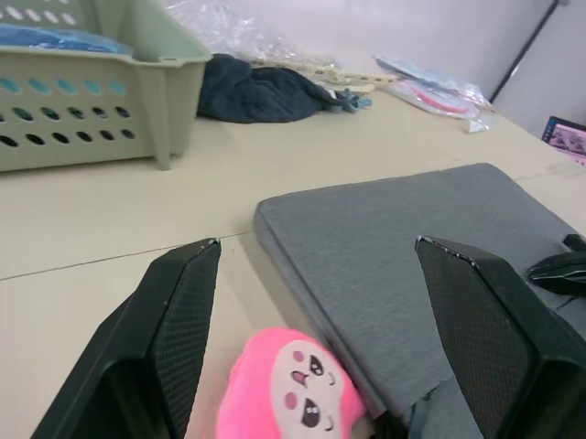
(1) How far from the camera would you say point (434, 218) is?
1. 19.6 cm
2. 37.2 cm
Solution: 2
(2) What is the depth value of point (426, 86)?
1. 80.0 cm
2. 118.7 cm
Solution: 1
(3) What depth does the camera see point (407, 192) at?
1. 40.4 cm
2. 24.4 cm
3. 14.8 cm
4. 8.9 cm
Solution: 1
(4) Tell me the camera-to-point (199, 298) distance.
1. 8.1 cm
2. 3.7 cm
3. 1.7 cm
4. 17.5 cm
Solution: 1
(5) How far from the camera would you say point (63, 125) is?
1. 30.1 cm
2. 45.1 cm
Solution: 1
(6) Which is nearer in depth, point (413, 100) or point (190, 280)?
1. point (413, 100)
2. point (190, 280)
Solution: 2
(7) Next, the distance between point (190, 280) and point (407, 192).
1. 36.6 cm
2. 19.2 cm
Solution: 1
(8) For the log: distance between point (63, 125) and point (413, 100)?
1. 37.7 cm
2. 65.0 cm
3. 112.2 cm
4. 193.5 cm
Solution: 2
